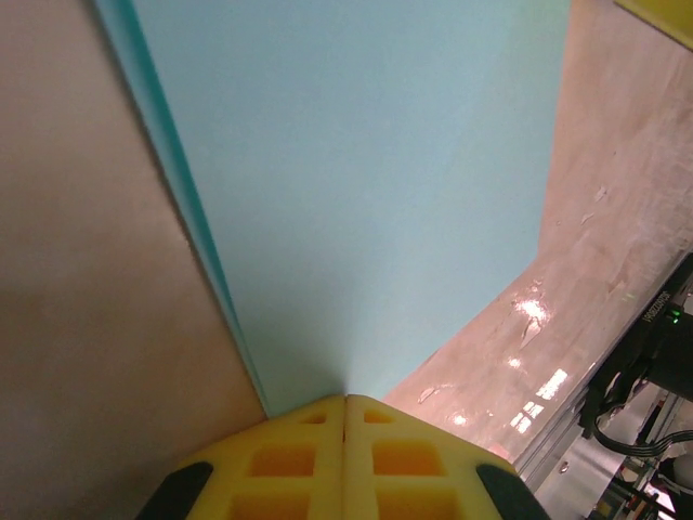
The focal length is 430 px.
camera-to-black housing at (653, 314) distance - 32.5 centimeters
farther from viewpoint the surface at (452, 119) vs the surface at (345, 29) - the surface at (452, 119)
measured depth of the surface at (431, 277) - 10.0 centimeters
est. distance the black housing at (653, 314) to the surface at (267, 452) - 35.9 centimeters
less depth (the surface at (641, 143) vs the surface at (350, 261)) - the surface at (350, 261)
the surface at (330, 419) depth - 7.9 centimeters
the surface at (267, 452) z-depth - 7.1 centimeters
Euclidean distance the surface at (350, 261) to the surface at (431, 277) - 2.9 centimeters
